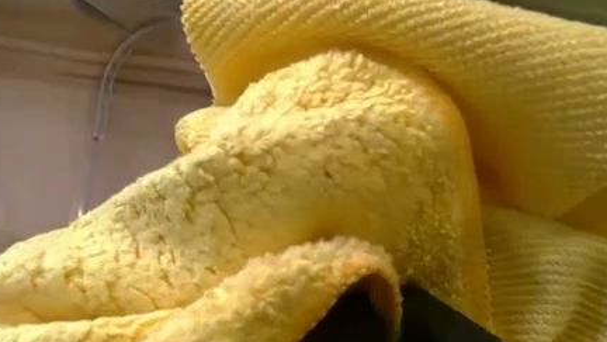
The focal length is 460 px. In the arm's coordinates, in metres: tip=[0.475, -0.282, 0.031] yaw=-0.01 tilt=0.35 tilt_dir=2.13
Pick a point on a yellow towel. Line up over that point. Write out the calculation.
Yellow towel: at (367, 277)
Where the gripper would land: (393, 306)
Error right in the image ≈ -0.003 m
Error up in the image ≈ 0.011 m
Image right, in the arm's axes = (cos(yaw), sin(yaw)) = (cos(-0.01), sin(-0.01)) = (1.000, -0.010)
Image up, in the arm's axes = (-sin(yaw), cos(yaw)) = (0.010, 1.000)
Move = error right × image right + error up × image up = -0.003 × (1.000, -0.010) + 0.011 × (0.010, 1.000) = (-0.003, 0.011) m
Goal = tip + move = (0.475, -0.282) + (-0.003, 0.011) = (0.472, -0.271) m
Length of the move = √((-0.003)² + 0.011²) = 0.011 m
Lined up before moving (within 0.02 m)? 0.011 < 0.02, so yes
